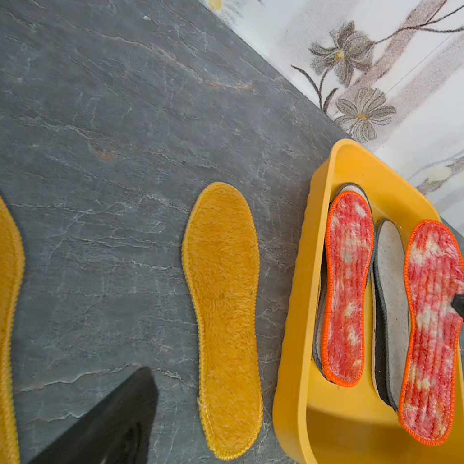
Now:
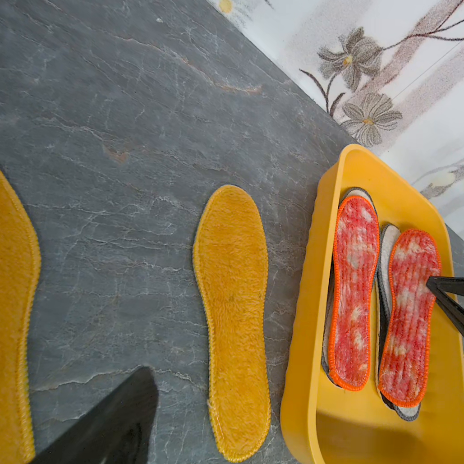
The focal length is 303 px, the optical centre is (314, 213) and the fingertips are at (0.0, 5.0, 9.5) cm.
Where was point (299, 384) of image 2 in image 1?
[290, 380]
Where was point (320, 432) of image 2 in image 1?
[310, 428]
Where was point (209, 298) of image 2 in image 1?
[198, 295]
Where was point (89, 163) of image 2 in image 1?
[75, 162]
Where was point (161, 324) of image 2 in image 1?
[150, 323]
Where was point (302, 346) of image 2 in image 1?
[293, 342]
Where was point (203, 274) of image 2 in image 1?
[192, 272]
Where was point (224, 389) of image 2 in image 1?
[214, 387]
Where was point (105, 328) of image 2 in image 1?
[92, 328]
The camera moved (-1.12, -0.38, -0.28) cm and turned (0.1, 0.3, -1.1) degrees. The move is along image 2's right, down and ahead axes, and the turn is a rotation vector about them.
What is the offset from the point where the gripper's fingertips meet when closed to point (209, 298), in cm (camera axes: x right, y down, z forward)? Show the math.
Match in image 1: (198, 295)
Lens distortion: small
Corrected for the turn = (198, 295) rotated by (-0.1, -0.3, 1.1) degrees = (195, 293)
Disparity in x = 195 − 209 = -14 px
Pixels from centre = 195 − 314 = -119 px
Depth = (focal length × move right − pixels from centre × move ahead) / disparity = (303 × (-1.12) − (-119) × (-0.28)) / (-14) = (-339.36 − 33.32) / (-14) = -372.68 / (-14) = 26.6 cm
Right of the camera ≈ -9.3 cm
Down from the camera ≈ 7.0 cm
From the fingertips = (right, down, depth) − fingertips = (-9.3, 7.0, 26.6) − (0.0, 5.0, 9.5) = (-9.3, 2.0, 17.1) cm
Would the fingertips close on that exact spot? no
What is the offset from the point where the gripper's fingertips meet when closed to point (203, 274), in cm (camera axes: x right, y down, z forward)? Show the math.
Match in image 1: (192, 272)
Lens distortion: small
Corrected for the turn = (192, 272) rotated by (-0.1, -0.3, 1.1) degrees = (189, 270)
Disparity in x = 189 − 203 = -14 px
Pixels from centre = 189 − 314 = -125 px
Depth = (focal length × move right − pixels from centre × move ahead) / disparity = (303 × (-1.12) − (-125) × (-0.28)) / (-14) = (-339.36 − 35) / (-14) = -374.36 / (-14) = 26.7 cm
Right of the camera ≈ -9.9 cm
Down from the camera ≈ 5.0 cm
From the fingertips = (right, down, depth) − fingertips = (-9.9, 5.0, 26.7) − (0.0, 5.0, 9.5) = (-9.9, 0.0, 17.2) cm
Would the fingertips close on that exact spot? no
